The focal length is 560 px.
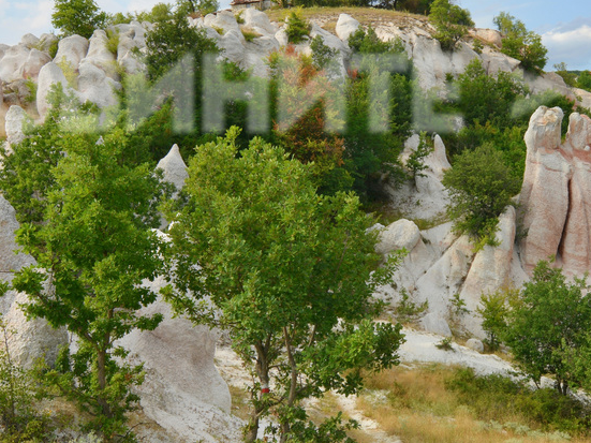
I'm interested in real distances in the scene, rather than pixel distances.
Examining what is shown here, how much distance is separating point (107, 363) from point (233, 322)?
2577 mm

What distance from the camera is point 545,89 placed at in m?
59.9

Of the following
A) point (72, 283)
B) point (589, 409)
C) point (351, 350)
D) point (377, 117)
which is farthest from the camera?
point (377, 117)

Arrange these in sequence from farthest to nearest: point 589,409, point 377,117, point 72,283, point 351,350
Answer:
point 377,117, point 589,409, point 72,283, point 351,350

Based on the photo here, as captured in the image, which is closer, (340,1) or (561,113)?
(561,113)

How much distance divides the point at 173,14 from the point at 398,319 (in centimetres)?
2574

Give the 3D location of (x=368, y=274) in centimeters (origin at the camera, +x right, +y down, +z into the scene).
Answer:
(127, 90, 962)

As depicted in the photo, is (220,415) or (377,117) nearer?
(220,415)

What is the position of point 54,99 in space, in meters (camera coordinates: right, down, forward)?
(-10.38, -5.40, 26.53)

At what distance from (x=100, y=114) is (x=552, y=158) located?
2428 cm

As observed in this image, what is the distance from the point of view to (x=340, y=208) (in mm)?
9814

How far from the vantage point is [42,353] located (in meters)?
10.8

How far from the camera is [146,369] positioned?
1309 centimetres

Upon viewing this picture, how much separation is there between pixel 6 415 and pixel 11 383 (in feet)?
1.60

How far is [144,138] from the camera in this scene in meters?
23.8

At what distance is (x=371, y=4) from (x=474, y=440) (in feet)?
232

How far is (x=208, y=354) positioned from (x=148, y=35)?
96.3 ft

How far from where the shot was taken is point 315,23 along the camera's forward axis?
6160 centimetres

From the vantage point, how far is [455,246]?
28.8 meters

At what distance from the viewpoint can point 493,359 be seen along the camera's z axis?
74.9 feet

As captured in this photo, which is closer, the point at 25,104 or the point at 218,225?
the point at 218,225

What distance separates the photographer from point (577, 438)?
14.1m

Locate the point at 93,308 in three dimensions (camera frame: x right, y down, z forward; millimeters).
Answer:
(-2944, 1283, 9046)
